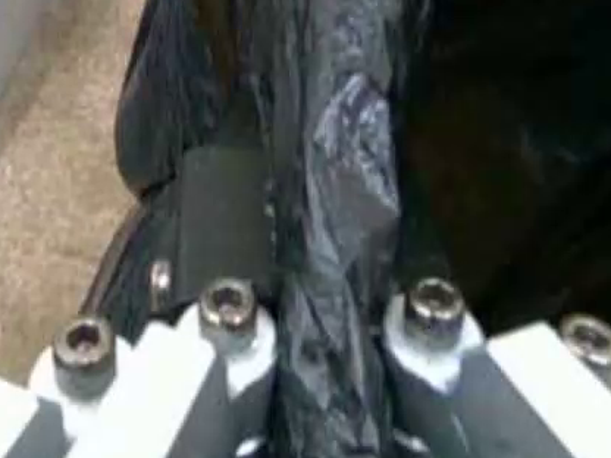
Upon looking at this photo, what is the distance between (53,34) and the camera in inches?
25.40

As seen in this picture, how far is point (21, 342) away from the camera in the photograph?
492 millimetres

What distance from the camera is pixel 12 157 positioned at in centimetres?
56.6

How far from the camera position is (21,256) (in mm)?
524

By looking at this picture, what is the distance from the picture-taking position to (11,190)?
549mm

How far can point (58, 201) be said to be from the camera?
55.5 cm

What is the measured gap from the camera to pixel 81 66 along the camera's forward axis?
631mm
